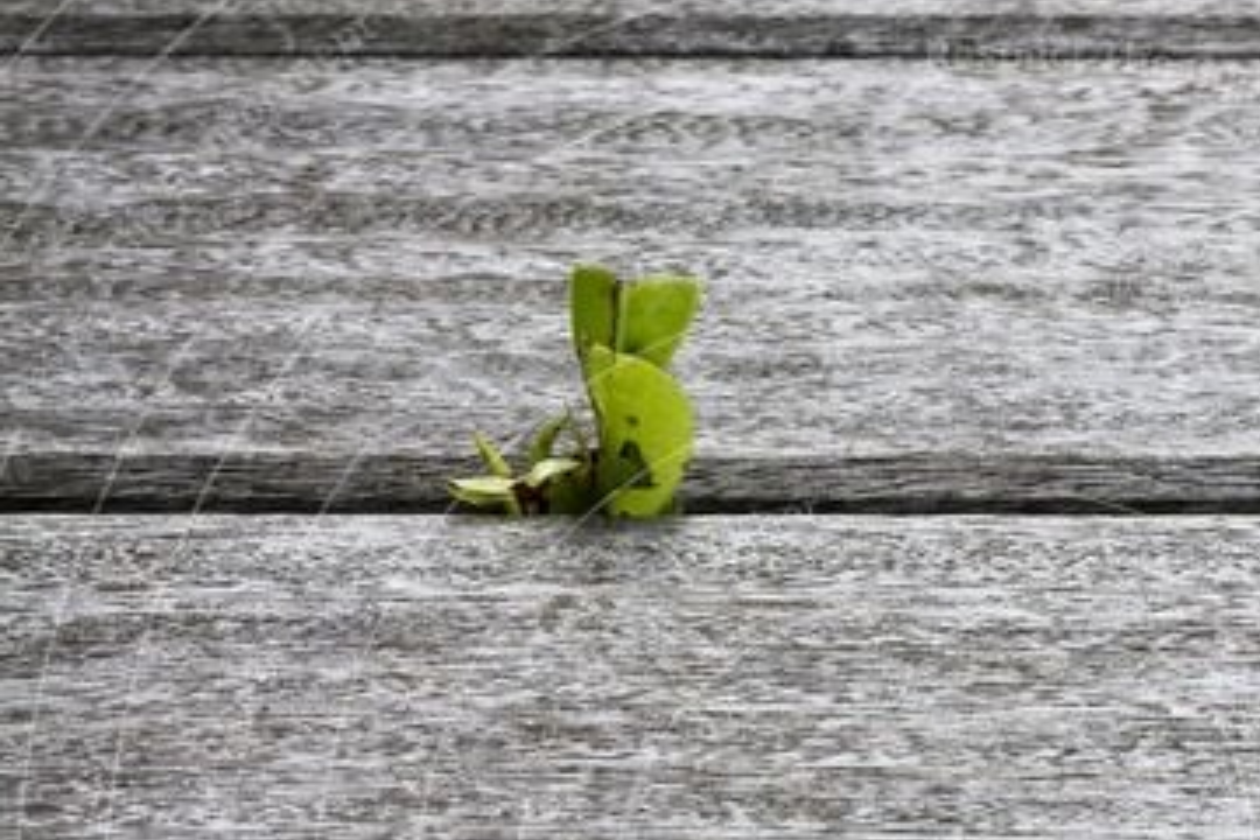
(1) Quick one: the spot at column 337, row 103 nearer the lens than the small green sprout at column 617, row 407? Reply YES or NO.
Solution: NO.
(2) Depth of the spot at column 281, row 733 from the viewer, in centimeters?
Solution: 61.4 centimeters.
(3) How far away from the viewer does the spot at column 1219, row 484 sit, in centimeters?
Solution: 66.1 centimeters.
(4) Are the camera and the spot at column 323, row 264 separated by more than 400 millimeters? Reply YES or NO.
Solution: YES.
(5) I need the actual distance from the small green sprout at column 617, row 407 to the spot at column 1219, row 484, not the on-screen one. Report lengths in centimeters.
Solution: 10.0 centimeters.
